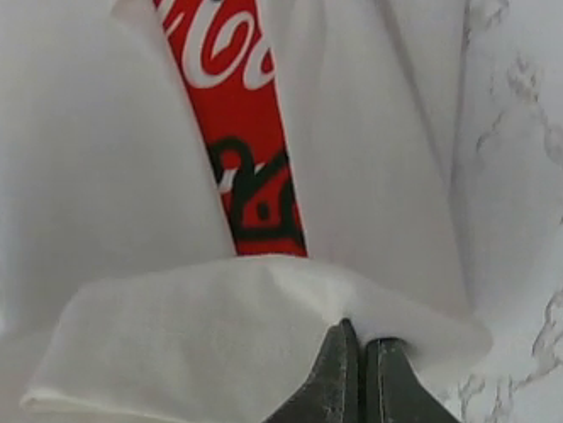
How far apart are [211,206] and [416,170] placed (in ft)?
0.343

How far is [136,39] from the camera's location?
343 millimetres

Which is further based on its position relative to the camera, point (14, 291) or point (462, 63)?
point (14, 291)

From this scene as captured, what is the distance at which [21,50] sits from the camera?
36.9cm

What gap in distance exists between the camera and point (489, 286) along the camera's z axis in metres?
0.291

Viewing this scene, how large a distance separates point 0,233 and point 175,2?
0.530 ft

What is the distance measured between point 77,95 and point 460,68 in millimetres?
195

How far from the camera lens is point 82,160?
36.2 cm

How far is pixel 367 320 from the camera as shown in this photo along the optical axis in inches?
6.38

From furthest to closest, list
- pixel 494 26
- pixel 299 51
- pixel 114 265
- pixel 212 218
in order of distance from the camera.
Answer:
pixel 114 265 → pixel 212 218 → pixel 299 51 → pixel 494 26

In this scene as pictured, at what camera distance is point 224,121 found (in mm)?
330

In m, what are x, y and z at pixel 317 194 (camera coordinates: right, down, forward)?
(0.017, -0.008, 0.307)

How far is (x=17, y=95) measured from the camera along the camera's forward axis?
1.223ft

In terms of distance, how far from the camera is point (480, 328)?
0.291 meters

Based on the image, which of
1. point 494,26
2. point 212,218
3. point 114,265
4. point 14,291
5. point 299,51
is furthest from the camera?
point 14,291

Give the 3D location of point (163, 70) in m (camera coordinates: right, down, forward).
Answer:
(-0.056, -0.068, 0.340)

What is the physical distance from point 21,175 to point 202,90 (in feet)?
0.384

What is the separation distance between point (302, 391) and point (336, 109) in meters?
0.213

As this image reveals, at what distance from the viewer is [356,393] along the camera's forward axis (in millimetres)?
104

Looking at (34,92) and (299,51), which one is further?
(34,92)

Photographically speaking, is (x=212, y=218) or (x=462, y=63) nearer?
(x=462, y=63)

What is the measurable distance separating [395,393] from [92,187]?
0.289 m

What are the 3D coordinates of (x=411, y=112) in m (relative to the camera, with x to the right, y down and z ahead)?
(0.057, -0.043, 0.291)
